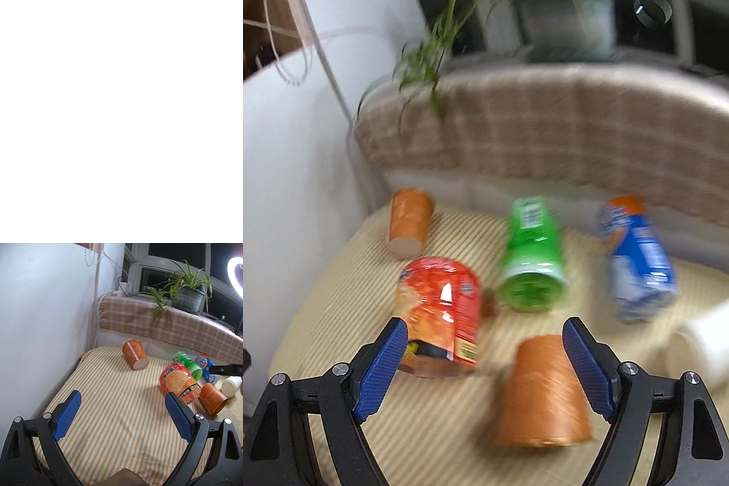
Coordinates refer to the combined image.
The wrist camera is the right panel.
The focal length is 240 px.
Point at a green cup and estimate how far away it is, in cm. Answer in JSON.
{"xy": [531, 258], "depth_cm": 20.2}
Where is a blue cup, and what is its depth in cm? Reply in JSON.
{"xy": [638, 262], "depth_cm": 17.2}
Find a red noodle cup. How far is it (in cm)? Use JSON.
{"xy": [440, 313], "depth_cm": 18.0}
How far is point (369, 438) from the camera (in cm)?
17.6
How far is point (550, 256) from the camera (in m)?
0.208
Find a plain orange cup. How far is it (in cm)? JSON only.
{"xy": [543, 395], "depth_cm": 13.2}
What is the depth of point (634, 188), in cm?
22.1
